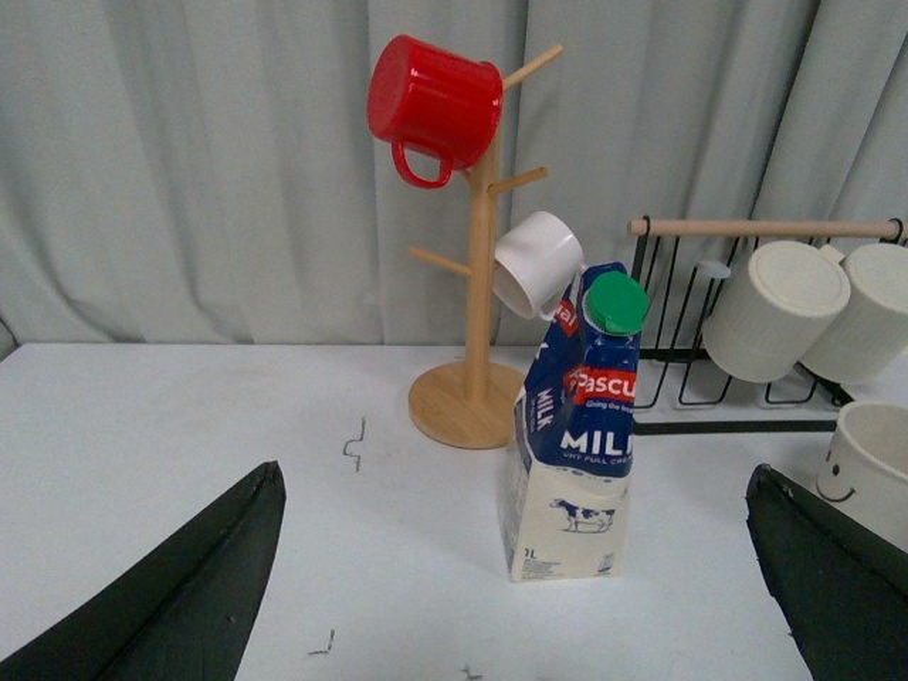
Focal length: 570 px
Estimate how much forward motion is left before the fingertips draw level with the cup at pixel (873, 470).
The cup at pixel (873, 470) is 193 mm ahead.
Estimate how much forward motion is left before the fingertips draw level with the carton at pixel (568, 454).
The carton at pixel (568, 454) is 157 mm ahead.
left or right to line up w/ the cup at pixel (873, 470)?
Right, judging by the image.
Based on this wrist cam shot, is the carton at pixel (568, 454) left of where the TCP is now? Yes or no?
no
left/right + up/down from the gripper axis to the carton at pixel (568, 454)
The gripper should go 52 mm to the right and 131 mm down.
